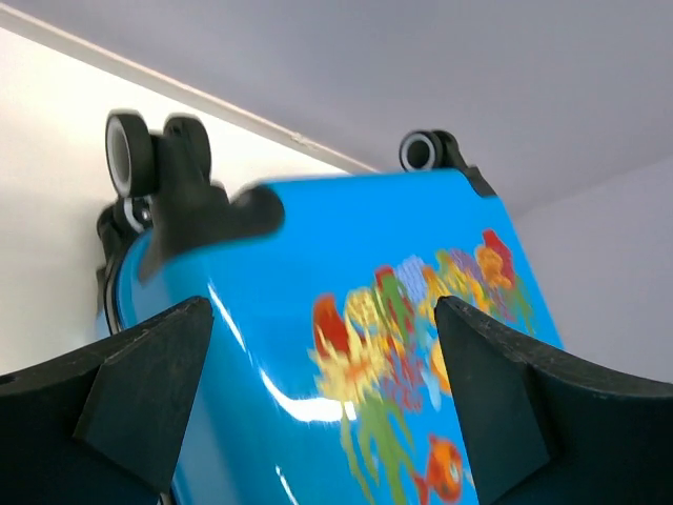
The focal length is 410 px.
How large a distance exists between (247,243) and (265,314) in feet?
0.13

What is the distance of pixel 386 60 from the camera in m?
0.51

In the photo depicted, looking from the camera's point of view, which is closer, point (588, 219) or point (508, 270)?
point (508, 270)

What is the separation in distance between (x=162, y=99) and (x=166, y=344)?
44.8cm

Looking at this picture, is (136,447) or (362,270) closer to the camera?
(136,447)

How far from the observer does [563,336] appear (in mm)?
804

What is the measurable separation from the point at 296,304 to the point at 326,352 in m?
0.03

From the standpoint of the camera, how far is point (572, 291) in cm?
80.7

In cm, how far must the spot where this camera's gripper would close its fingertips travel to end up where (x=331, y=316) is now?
9.7

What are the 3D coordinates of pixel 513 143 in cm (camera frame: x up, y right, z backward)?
(19.0, 28.8, -67.7)

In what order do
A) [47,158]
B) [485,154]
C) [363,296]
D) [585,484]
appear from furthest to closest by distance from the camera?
[485,154]
[47,158]
[363,296]
[585,484]

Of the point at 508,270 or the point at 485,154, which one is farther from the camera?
the point at 485,154

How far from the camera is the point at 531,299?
41.8 cm

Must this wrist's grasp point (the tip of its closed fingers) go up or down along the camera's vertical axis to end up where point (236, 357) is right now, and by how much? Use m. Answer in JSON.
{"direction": "down", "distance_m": 0.032}

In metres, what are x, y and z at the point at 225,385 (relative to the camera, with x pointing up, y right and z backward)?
(-0.061, -0.055, -0.196)

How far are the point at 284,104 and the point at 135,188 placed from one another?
1.248 ft

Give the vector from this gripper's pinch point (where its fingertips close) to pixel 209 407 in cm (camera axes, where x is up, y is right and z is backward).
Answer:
(-5.5, -5.6, -4.6)

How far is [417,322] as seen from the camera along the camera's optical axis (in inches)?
11.49

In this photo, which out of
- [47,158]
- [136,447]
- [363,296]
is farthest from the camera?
[47,158]

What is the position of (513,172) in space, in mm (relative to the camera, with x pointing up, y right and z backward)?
(160, 323, -760)

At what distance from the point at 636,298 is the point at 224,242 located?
778 millimetres

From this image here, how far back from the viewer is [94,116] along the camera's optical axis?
16.40 inches

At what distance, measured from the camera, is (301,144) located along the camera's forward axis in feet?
2.02

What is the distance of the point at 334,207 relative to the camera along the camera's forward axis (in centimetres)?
28.1

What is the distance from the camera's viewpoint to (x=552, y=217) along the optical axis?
0.87 meters

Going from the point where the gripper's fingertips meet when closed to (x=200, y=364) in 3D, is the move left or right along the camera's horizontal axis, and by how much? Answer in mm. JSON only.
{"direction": "left", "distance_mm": 42}

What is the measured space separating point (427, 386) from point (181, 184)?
19.9 centimetres
